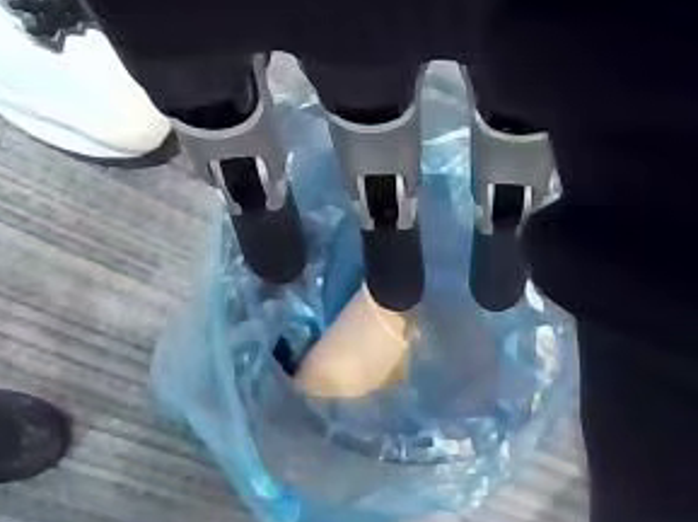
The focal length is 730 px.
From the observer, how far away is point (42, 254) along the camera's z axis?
0.599m

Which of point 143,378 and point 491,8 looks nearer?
point 491,8

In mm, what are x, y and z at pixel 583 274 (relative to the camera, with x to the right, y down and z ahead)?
(21, 1, 65)

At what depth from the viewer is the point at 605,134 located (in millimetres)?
60

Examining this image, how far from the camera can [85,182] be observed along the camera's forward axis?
0.617 m

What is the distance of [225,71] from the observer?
110mm

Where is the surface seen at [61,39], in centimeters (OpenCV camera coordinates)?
(-18.0, -13.8, 58.2)

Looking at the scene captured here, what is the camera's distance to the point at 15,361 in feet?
1.910

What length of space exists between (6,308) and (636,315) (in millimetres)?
587

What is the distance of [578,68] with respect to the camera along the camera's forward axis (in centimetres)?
6.0

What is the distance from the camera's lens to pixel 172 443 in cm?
60.1

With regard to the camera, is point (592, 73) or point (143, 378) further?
point (143, 378)

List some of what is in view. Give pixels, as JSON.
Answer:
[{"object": "brown scrap", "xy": [356, 344]}]

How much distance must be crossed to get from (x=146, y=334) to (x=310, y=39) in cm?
55.1

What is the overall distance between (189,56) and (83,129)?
0.532 metres

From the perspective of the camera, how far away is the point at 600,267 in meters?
0.063

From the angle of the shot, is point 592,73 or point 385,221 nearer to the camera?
point 592,73

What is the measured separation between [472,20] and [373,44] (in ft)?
0.049
